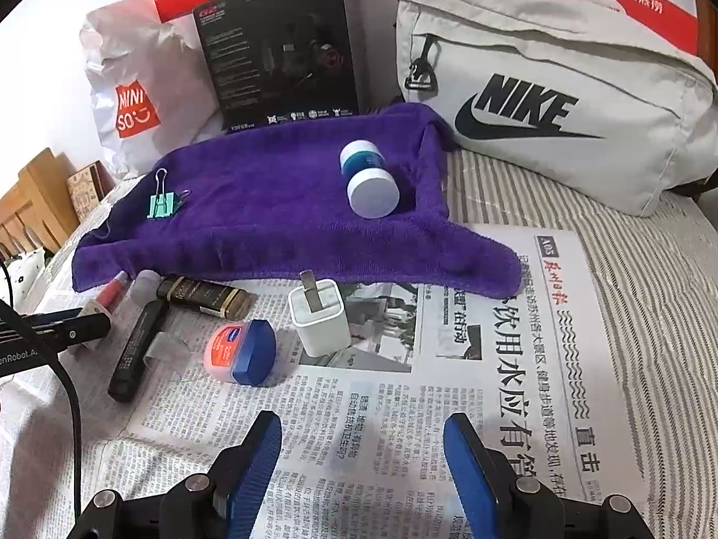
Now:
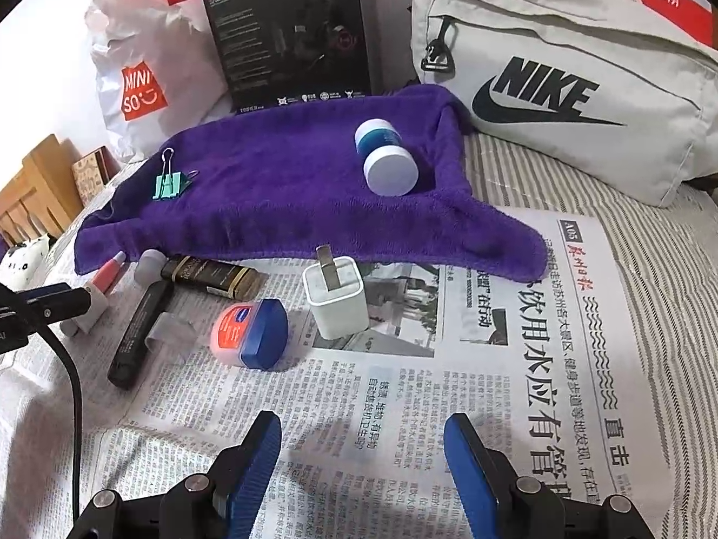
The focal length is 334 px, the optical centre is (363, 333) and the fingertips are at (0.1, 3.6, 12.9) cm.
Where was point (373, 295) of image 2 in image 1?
[355, 314]
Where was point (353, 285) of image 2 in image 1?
[335, 307]
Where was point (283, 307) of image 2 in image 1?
[271, 326]
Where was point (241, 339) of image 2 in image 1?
[233, 357]
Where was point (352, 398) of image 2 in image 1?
[335, 411]
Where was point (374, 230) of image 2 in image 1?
[356, 253]
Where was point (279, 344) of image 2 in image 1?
[267, 362]
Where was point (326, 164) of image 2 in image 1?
[314, 185]
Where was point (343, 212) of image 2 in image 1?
[327, 236]
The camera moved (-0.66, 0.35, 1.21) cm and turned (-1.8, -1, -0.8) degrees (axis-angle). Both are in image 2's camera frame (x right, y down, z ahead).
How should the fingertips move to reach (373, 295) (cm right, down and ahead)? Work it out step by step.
Match in image 1: (355, 314)
Lens distortion: small
Corrected for the turn = (355, 314) rotated by (1.8, 1, 0.8) degrees = (361, 303)
Disparity in x = 361 - 373 = -12 px
Pixels from centre = 361 - 363 = -2 px
Depth = (focal length · move right - pixels from centre · move ahead) / disparity = (334 · (-0.66) - (-2) · 1.21) / (-12) = (-220.44 - (-2.42)) / (-12) = -218.02 / (-12) = 18.2 cm
Right of the camera = (x - centre x) · depth / focal length = (373 - 363) · 18.2 / 334 = 0.5 cm
Down from the camera = (y - centre y) · depth / focal length = (295 - 333) · 18.2 / 334 = -2.1 cm
Offset = (right, down, depth) - fingertips = (0.5, -2.1, 18.2) - (0.1, 3.6, 12.9) = (0.4, -5.7, 5.3) cm
If I closed now, would that point be between the fingertips? no
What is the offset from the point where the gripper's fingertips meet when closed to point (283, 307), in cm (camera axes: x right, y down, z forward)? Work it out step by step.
Match in image 1: (271, 326)
Lens distortion: small
Corrected for the turn = (271, 326) rotated by (1.8, 1, 0.8) degrees = (277, 314)
Disparity in y = 314 - 307 = 7 px, too small to triangulate
Estimated depth ≈ 16.6 cm
Right of the camera = (x - centre x) · depth / focal length = (283 - 363) · 16.6 / 334 = -4.0 cm
Down from the camera = (y - centre y) · depth / focal length = (307 - 333) · 16.6 / 334 = -1.3 cm
Offset = (right, down, depth) - fingertips = (-4.0, -1.3, 16.6) - (0.1, 3.6, 12.9) = (-4.1, -4.9, 3.7) cm
If I closed now, would that point be between the fingertips? no
